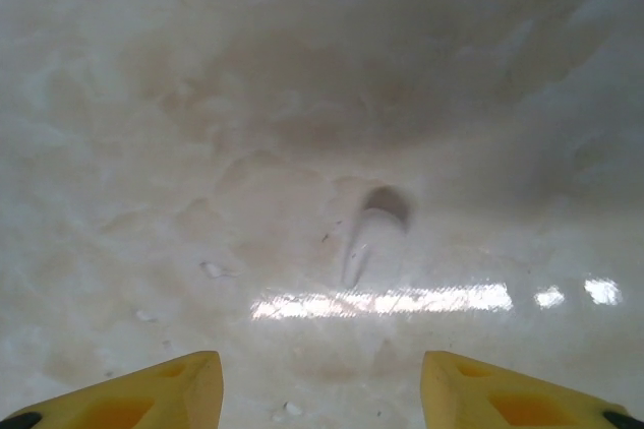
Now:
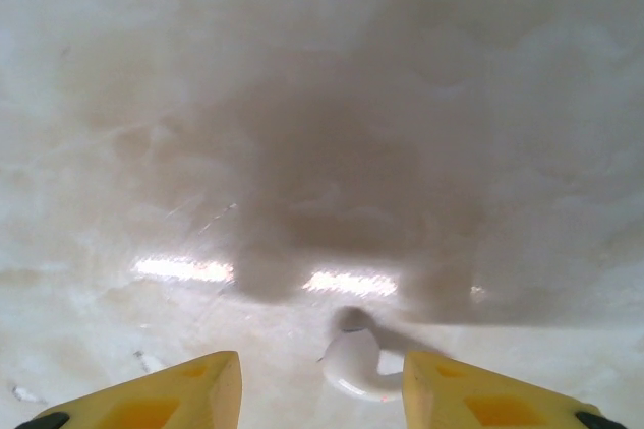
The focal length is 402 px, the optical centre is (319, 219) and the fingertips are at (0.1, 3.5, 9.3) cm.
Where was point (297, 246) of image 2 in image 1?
[284, 147]
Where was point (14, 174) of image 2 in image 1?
[112, 144]
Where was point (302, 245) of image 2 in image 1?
[288, 145]
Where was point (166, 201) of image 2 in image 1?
[197, 136]
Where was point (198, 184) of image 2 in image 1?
[214, 118]
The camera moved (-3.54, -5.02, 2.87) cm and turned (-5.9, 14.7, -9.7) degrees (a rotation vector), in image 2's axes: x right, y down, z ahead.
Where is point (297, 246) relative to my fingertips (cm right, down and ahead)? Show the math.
Match in image 1: (284, 147)
Lens distortion: small
With the camera's turn undone = (284, 147) rotated by (5.9, -14.7, 9.7) degrees = (191, 84)
Disparity in y = 84 - 246 = -162 px
Pixels from centre = 84 - 219 = -135 px
Depth = (focal length · move down - pixels from centre · move ahead) / disparity = (402 · (-5.02) - (-135) · 2.87) / (-162) = (-2018.04 - (-387.45)) / (-162) = -1630.59 / (-162) = 10.1 cm
Right of the camera = (x - centre x) · depth / focal length = (297 - 319) · 10.1 / 402 = -0.6 cm
Down from the camera = (y - centre y) · depth / focal length = (246 - 219) · 10.1 / 402 = 0.7 cm
From the fingertips = (right, down, depth) - fingertips = (-0.6, 0.7, 10.1) - (0.1, 3.5, 9.3) = (-0.7, -2.8, 0.8) cm
Is that point where the fingertips would close? no
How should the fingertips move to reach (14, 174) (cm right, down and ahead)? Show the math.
Match in image 1: (112, 144)
Lens distortion: small
With the camera's turn undone = (112, 144) rotated by (5.9, -14.7, 9.7) degrees = (-28, 29)
Disparity in y = 29 - 174 = -145 px
Pixels from centre = 29 - 219 = -190 px
Depth = (focal length · move down - pixels from centre · move ahead) / disparity = (402 · (-5.02) - (-190) · 2.87) / (-145) = (-2018.04 - (-545.3)) / (-145) = -1472.74 / (-145) = 10.2 cm
Right of the camera ≈ -7.9 cm
Down from the camera ≈ -1.2 cm
From the fingertips = (right, down, depth) - fingertips = (-7.9, -1.2, 10.2) - (0.1, 3.5, 9.3) = (-8.0, -4.7, 0.9) cm
Is that point where the fingertips would close? no
